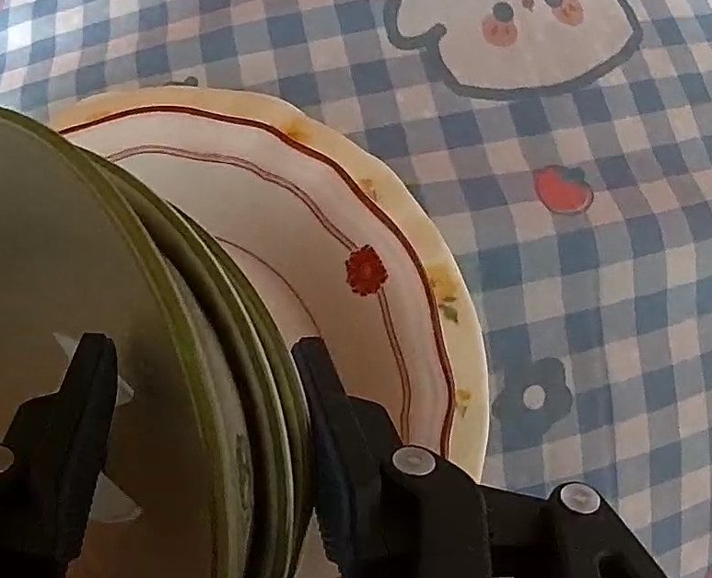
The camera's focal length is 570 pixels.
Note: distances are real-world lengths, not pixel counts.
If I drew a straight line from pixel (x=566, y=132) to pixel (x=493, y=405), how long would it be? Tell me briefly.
Straight line: 105 millimeters.
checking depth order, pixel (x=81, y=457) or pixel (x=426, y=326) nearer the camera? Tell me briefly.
I'd say pixel (x=81, y=457).
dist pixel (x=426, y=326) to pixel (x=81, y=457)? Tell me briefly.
About 91 millimeters apart.
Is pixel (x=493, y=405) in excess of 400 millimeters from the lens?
no
